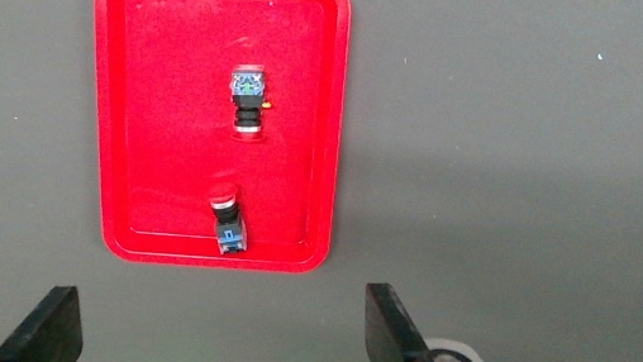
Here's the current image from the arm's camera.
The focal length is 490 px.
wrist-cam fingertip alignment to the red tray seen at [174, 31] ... Left: 8.0cm, up: 14.0cm.
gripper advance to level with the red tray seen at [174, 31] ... 38.7cm.
